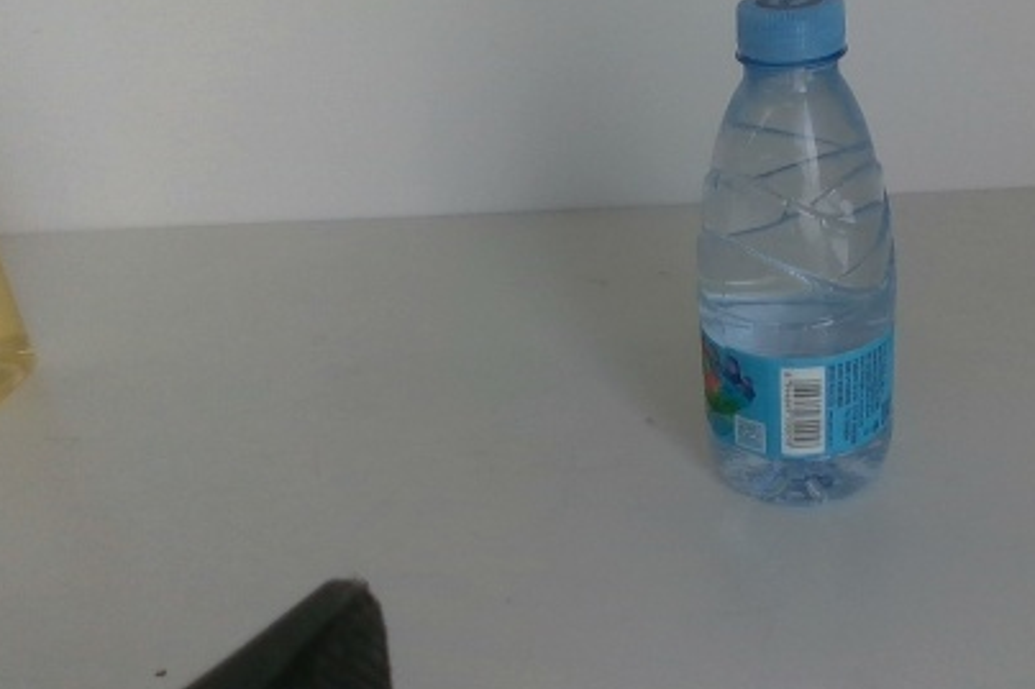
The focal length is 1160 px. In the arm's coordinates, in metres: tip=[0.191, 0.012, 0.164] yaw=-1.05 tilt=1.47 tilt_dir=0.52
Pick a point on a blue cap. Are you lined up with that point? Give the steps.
Blue cap: at (792, 32)
Where the gripper would land if lowered straight down: below the image
Error right in the image ≈ 0.026 m
Error up in the image ≈ 0.235 m
Image right, in the arm's axes = (cos(yaw), sin(yaw)) = (cos(-1.05), sin(-1.05)) = (0.498, -0.867)
Image up, in the arm's axes = (-sin(yaw), cos(yaw)) = (0.867, 0.498)
Move = error right × image right + error up × image up = 0.026 × (0.498, -0.867) + 0.235 × (0.867, 0.498) = (0.217, 0.094) m
Goal = tip + move = (0.191, 0.012) + (0.217, 0.094) = (0.408, 0.106) m
Distance to move = √(0.217² + 0.094²) = 0.236 m
Lined up (within 0.02 m)? 0.236 ≥ 0.02, so no
